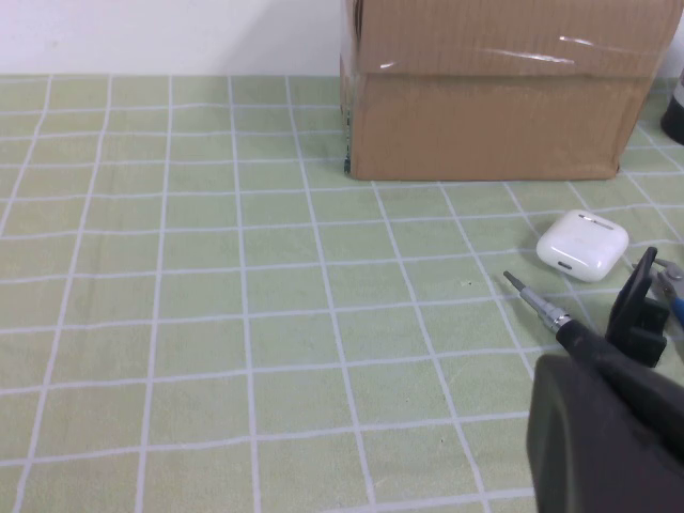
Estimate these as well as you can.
Tell which is farther away: pixel column 186, row 373 or pixel column 138, row 245.
pixel column 138, row 245
Need to know the nearer one: pixel column 204, row 165 or pixel column 383, row 342.
pixel column 383, row 342
What's the camera's distance to pixel column 506, row 120? Measure in cm. Digits only.
43.7
Depth reading at pixel column 72, row 386? Measure in cm. Digits only.
32.7
Measure how far pixel column 204, row 165 and pixel column 186, row 373 are from each other. Measure in cm. Digits only.
19.8
If I'm looking through this camera, how far away is pixel column 550, row 421? Measure in cm. Digits only.
10.0
If I drew a straight line from pixel column 506, row 120 to pixel column 72, row 386, how long would it be? Measure in cm. Digits only.
31.2
